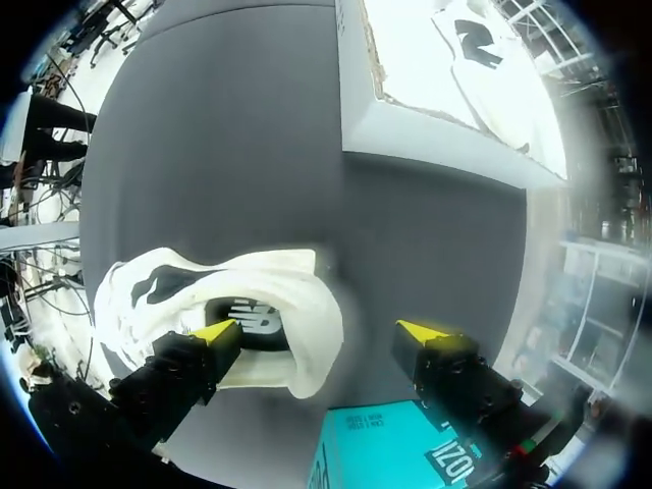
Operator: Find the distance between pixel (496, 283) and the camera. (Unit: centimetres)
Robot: 22.3 centimetres
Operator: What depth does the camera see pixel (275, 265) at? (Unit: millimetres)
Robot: 179 millimetres
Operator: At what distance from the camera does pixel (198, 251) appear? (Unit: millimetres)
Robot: 192 millimetres
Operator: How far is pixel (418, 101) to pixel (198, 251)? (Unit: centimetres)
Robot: 29.2 centimetres
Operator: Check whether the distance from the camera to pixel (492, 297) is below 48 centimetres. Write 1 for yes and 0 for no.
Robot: 1
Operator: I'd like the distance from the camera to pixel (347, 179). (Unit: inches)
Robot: 7.7 inches
